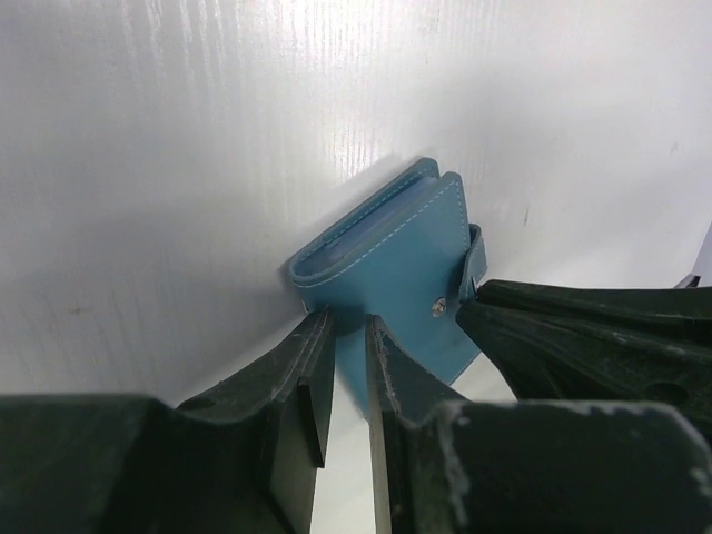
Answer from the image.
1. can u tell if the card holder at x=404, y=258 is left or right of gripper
Looks like right.
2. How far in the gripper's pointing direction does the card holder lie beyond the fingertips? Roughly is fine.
I'd say 2 cm.
